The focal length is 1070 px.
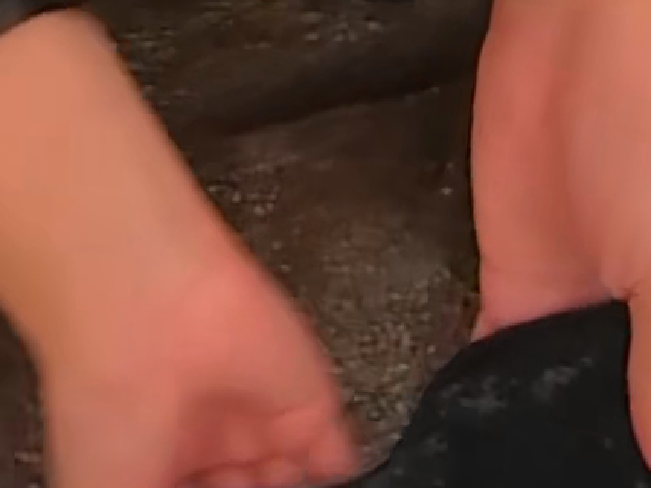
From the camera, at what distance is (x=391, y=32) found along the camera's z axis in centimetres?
52.0

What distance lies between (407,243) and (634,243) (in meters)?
0.35

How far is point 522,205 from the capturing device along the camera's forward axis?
253 mm

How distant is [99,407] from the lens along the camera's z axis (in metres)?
0.25

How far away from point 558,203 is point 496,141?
0.91 inches

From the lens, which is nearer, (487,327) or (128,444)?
(128,444)

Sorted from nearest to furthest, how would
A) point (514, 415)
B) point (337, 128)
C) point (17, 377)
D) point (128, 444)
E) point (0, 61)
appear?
point (0, 61), point (128, 444), point (514, 415), point (17, 377), point (337, 128)

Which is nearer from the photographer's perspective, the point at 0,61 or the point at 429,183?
the point at 0,61

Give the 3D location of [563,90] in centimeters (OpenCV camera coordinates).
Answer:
(4.9, -3.2, 23.3)

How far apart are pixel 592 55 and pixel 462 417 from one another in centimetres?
10.5

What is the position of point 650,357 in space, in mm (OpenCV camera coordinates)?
(69, 25, 238)

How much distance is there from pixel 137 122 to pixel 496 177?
85 mm

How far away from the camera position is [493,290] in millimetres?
276

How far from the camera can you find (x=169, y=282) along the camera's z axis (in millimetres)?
246

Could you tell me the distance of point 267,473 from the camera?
0.32 m

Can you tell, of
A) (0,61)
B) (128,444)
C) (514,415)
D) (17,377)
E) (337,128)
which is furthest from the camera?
(337,128)

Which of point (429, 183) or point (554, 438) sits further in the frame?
point (429, 183)

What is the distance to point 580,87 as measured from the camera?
0.748 ft

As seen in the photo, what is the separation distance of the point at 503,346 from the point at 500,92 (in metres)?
0.07

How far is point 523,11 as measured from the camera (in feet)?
0.80

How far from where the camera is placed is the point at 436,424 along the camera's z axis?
11.45 inches

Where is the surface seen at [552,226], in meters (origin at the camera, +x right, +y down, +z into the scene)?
(0.051, -0.004, 0.248)

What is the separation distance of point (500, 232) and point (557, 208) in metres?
0.02
